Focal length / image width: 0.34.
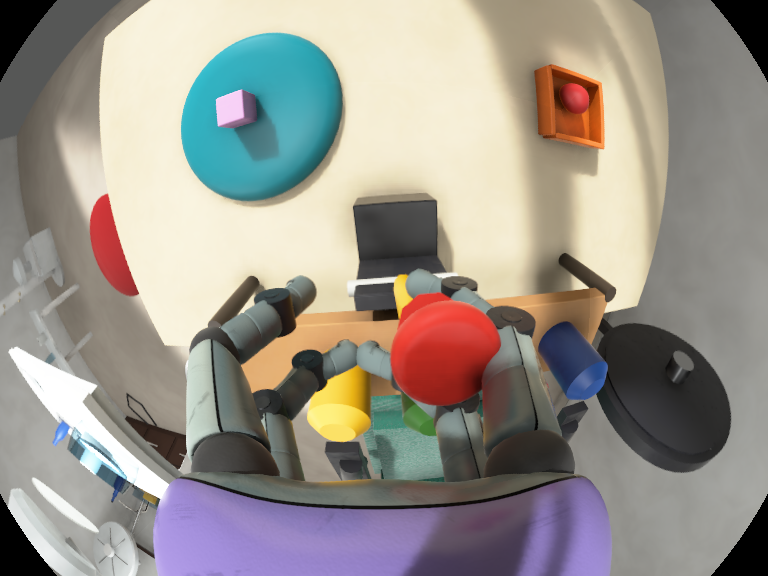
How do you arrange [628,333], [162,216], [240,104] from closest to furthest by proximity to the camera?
[240,104] → [162,216] → [628,333]

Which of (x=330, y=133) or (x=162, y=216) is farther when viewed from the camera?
(x=162, y=216)

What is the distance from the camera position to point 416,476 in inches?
40.97

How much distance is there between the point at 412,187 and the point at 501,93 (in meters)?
0.18

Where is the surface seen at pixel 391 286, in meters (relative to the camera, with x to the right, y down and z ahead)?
(0.007, -0.001, 0.233)

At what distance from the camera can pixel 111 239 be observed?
602mm

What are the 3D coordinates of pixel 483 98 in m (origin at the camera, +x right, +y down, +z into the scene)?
(0.126, -0.240, 0.255)

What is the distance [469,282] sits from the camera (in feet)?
0.36

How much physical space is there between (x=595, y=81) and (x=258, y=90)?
447 millimetres

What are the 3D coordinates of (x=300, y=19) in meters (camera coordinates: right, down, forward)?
(-0.106, -0.341, 0.195)

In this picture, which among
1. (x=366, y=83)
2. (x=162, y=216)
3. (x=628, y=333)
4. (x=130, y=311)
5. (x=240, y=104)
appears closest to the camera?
(x=240, y=104)

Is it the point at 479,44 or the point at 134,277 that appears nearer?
the point at 479,44

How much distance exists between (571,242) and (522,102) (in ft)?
0.76

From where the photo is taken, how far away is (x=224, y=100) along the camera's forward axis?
7.77 inches

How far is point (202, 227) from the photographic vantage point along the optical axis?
1.060 feet

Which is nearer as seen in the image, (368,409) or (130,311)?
(368,409)

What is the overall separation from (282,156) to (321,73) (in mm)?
112

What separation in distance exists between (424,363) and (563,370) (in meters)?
0.26

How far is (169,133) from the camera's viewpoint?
248mm

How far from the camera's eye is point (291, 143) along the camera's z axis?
0.26 metres

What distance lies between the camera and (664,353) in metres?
0.55

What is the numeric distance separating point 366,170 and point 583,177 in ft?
1.08

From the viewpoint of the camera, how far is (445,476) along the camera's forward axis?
0.07 metres
